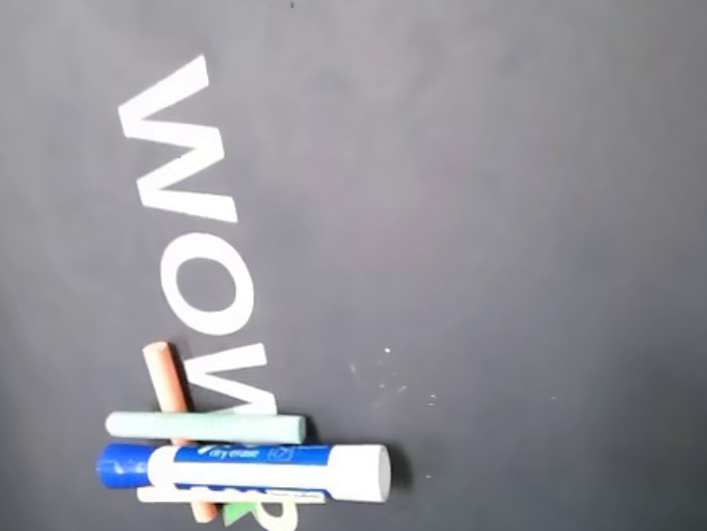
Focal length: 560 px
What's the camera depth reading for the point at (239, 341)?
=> 20.0 centimetres
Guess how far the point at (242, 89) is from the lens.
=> 17.2 centimetres
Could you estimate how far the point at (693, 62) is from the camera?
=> 13.3 centimetres
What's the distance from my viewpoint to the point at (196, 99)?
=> 17.9 centimetres
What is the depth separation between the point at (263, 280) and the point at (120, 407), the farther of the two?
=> 4.6 centimetres
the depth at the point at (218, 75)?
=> 17.3 centimetres
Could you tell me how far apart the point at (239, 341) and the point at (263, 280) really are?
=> 2.8 centimetres
